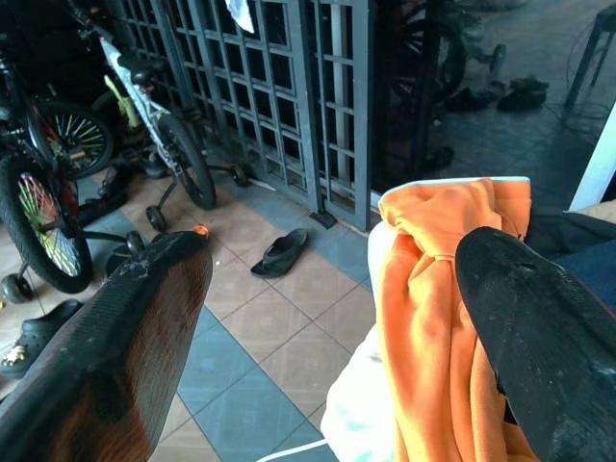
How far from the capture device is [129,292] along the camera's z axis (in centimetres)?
6.6

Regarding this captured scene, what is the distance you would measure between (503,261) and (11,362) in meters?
1.26

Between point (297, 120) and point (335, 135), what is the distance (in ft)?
0.47

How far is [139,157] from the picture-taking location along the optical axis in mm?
1623

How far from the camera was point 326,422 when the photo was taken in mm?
304

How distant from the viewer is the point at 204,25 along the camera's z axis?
134.5 centimetres

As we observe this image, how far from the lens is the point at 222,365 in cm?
98.4

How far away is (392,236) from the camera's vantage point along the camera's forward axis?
374mm

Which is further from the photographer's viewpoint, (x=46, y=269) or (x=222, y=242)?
(x=222, y=242)

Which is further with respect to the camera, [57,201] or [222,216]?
[222,216]

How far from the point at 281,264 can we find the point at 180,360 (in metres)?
1.10

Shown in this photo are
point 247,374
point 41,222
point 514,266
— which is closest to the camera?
point 514,266

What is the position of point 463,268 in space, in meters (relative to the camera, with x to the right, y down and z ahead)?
(0.038, 0.010, 0.099)

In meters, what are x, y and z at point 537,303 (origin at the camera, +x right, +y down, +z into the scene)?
(0.039, 0.013, 0.068)

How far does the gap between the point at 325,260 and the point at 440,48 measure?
653 mm

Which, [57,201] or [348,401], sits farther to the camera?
[57,201]

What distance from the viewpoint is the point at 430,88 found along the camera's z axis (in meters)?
1.05

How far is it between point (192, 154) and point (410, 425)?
1.19 m

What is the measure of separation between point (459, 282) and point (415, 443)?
5.45 inches

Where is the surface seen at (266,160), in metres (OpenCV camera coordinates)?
(-0.170, -0.252, 1.436)

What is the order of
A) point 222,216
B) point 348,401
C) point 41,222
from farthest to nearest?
point 222,216
point 41,222
point 348,401

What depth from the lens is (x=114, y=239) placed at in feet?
4.08

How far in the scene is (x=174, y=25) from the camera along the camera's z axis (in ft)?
4.86
